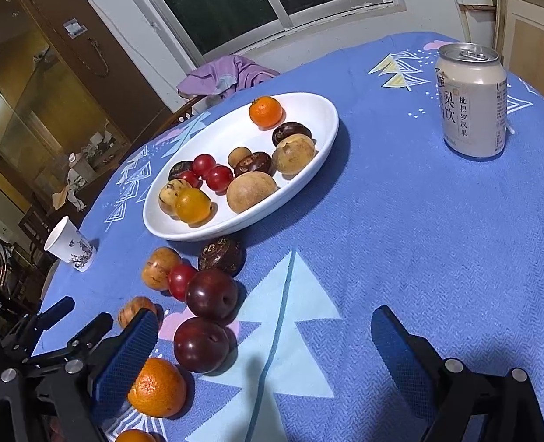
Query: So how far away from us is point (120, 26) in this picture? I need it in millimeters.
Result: Approximately 1005 millimeters.
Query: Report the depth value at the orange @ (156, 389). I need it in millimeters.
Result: Approximately 144 millimeters.
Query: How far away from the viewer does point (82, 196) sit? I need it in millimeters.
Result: Approximately 1232 millimeters.
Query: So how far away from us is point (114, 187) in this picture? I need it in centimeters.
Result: Approximately 57.7 centimeters.
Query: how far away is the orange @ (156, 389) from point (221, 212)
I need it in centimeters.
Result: Approximately 18.4 centimeters.
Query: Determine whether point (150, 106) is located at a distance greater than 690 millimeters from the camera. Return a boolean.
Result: True
